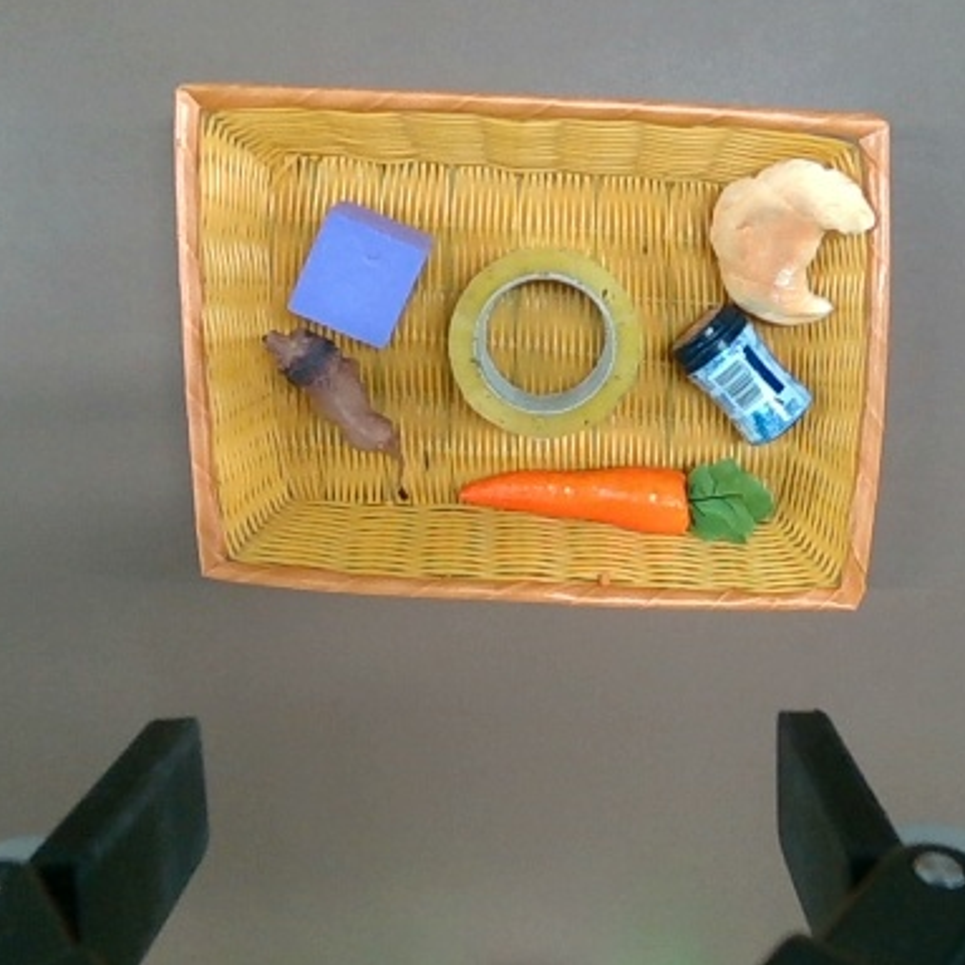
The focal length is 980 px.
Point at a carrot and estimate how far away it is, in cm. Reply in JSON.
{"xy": [716, 502], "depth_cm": 59.5}
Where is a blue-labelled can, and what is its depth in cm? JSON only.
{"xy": [721, 351], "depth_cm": 57.0}
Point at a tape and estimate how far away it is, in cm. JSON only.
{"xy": [537, 414], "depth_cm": 58.1}
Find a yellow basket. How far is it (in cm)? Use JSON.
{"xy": [616, 182], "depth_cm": 59.6}
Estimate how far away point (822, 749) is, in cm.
13.3
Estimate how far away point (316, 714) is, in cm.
64.7
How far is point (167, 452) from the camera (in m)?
0.62
